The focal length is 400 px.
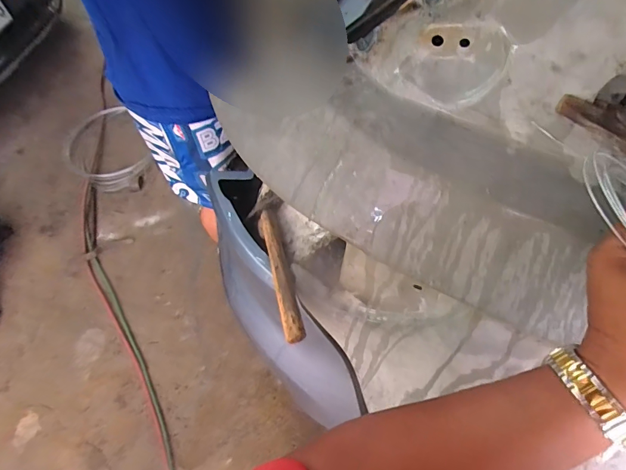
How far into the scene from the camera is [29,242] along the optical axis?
1.55m

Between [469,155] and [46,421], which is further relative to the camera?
[46,421]

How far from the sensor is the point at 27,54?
1545 mm

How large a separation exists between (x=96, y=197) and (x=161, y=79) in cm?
102.0

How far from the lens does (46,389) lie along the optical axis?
134.8 centimetres

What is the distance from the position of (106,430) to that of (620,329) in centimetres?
150.1

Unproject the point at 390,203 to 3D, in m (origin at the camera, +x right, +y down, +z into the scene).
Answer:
(0.073, -0.030, 0.375)

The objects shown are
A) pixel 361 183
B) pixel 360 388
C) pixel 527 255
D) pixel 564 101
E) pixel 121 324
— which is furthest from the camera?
pixel 121 324

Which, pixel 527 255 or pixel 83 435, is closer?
pixel 527 255

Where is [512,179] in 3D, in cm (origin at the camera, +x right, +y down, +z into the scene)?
(16.5, -4.6, 33.1)

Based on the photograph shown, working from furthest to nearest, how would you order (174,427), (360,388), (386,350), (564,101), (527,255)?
(174,427)
(360,388)
(386,350)
(527,255)
(564,101)

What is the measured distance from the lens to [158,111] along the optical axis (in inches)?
33.90

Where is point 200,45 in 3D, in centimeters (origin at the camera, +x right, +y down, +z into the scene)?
(-24.0, -40.4, 85.6)

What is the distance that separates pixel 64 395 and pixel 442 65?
1.55m

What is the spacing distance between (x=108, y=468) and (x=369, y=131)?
143.7 centimetres

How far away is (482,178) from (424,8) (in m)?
0.15

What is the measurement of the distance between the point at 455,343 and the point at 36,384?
4.769 feet

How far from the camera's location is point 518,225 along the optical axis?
0.34m

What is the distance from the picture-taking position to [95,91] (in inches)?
71.52

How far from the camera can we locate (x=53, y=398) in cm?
134.0

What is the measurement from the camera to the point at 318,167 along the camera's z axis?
40.3 centimetres

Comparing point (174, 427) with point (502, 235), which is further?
point (174, 427)

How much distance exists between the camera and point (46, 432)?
4.328 feet
